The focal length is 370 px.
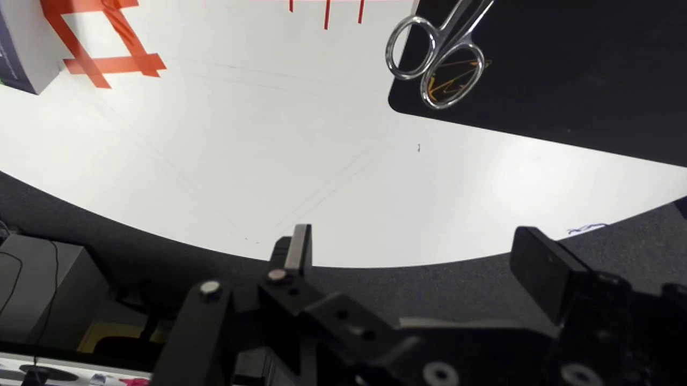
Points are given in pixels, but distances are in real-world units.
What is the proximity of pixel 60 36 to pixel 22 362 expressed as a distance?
1.925m

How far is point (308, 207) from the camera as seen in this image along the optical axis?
55.4 centimetres

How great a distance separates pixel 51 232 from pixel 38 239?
70mm

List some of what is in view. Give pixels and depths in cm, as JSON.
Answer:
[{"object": "scissors", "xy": [440, 43], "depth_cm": 33.8}]

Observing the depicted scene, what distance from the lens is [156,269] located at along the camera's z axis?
2.433 m

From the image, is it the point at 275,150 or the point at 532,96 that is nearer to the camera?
the point at 532,96

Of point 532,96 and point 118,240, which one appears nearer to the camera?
point 532,96

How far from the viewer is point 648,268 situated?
1852 mm

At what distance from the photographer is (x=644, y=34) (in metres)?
0.316

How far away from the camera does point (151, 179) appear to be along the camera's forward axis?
0.539 m

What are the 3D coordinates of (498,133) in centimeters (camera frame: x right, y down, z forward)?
(18.1, -6.6, 41.4)

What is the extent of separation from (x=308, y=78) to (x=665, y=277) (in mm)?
2386

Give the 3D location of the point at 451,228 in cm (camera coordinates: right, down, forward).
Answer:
(17.4, 5.5, 56.3)

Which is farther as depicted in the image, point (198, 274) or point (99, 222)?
point (198, 274)

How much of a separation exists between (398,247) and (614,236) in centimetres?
156.6

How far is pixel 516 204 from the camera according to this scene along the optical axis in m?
0.504

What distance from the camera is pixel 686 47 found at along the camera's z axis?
0.322 meters

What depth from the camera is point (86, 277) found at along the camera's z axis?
2.291 m
